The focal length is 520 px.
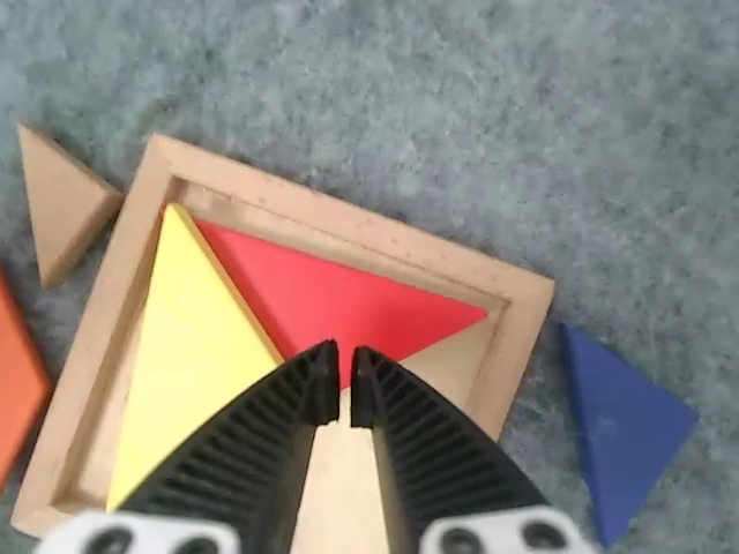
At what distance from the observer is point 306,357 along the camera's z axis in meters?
0.12

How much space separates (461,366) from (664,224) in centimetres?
7.6

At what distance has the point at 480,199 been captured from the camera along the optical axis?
0.542 ft

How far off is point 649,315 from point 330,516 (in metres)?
0.12

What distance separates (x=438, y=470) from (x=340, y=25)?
0.14 meters

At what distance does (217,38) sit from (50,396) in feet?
0.41

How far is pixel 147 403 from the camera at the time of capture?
6.20 inches

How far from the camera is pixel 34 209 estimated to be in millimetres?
158

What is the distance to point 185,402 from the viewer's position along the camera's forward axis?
15.7 centimetres

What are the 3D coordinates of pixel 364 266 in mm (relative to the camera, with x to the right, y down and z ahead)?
(0, -1, 161)

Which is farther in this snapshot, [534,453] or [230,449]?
[534,453]

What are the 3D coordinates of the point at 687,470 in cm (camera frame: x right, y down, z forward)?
(10.1, 6.2, 16.4)

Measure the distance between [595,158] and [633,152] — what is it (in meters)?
0.01

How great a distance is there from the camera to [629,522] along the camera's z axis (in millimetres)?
164

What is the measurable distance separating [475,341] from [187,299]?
0.09 m

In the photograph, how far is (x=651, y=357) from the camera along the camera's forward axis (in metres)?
0.16

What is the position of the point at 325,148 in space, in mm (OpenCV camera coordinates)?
(-12, -39, 169)

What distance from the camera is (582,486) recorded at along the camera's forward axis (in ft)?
0.54

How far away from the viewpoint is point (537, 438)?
163mm

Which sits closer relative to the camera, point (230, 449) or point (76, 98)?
point (230, 449)
